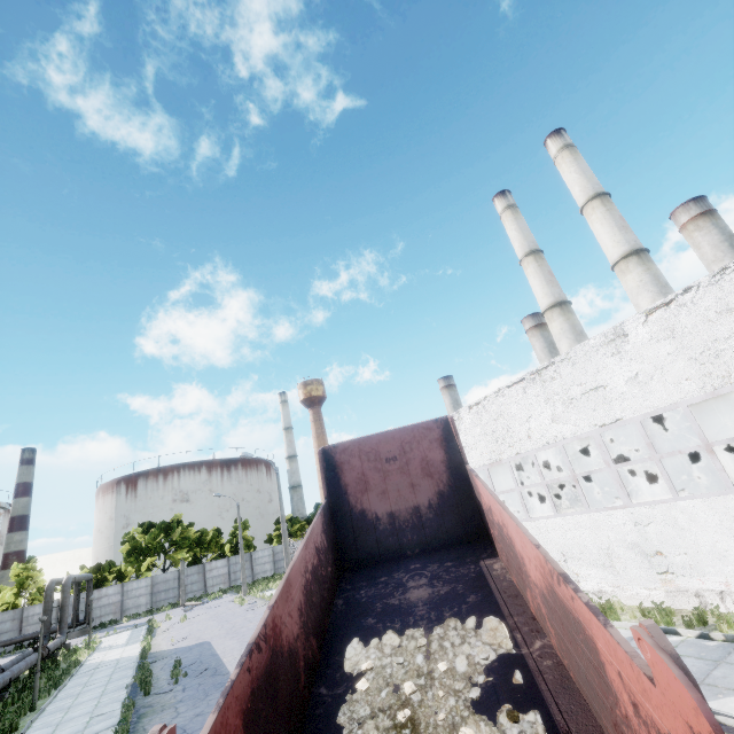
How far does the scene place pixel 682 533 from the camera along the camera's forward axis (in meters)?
10.2

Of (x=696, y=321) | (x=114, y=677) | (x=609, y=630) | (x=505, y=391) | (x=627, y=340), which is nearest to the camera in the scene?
(x=609, y=630)

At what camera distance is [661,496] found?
16109 mm

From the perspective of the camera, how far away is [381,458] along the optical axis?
8.20m

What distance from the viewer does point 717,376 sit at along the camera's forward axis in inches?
375

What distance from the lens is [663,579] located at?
34.7ft

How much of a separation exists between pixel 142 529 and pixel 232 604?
23.4 metres

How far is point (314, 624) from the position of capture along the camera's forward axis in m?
5.20

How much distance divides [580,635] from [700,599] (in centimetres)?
1044

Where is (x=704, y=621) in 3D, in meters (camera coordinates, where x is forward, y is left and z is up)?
(9.00, -8.28, -6.23)

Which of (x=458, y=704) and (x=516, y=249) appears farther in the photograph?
(x=516, y=249)

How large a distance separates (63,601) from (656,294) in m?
50.3

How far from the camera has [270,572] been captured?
163 feet

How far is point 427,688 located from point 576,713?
1.49m

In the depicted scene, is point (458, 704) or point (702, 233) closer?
point (458, 704)

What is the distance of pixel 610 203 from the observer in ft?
99.6

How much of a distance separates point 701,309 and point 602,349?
2.69 metres

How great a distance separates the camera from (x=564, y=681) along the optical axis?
3811mm

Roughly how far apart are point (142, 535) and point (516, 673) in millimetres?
55555

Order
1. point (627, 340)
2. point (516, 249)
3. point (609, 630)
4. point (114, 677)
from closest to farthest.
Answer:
point (609, 630), point (627, 340), point (114, 677), point (516, 249)

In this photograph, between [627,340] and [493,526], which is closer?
[493,526]

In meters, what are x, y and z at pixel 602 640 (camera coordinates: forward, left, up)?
(2.76, -1.77, -2.06)

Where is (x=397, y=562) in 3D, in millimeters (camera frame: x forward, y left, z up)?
(7105, -588, -3786)
